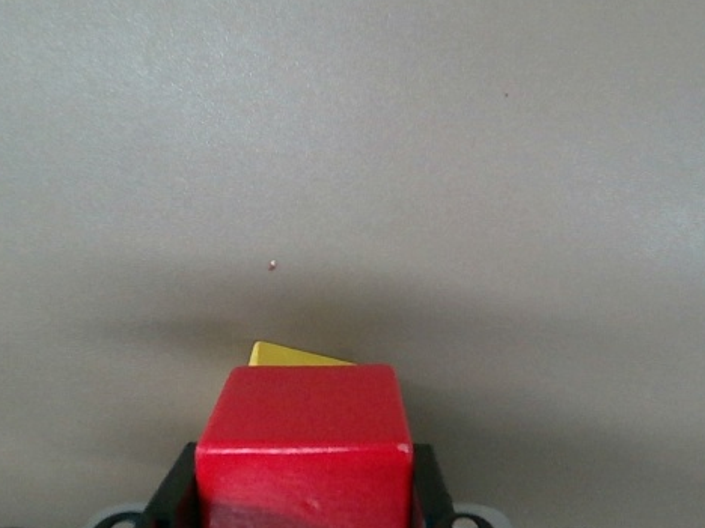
**Question:** Now determine: the spot at pixel 544,382 or the spot at pixel 350,522, which is farther from the camera?
**Answer:** The spot at pixel 544,382

**Question:** what is distance between the spot at pixel 130,468 and the spot at pixel 271,188
In centimeters, please.
**Answer:** 12.5cm

**Question:** From this vantage point, how far off is the spot at pixel 130,468? In centimeters, please.
**Answer:** 23.2cm

**Question:** So how far away from us is the spot at pixel 73,504 in this picture? In centimeters, please.
**Answer:** 23.1cm

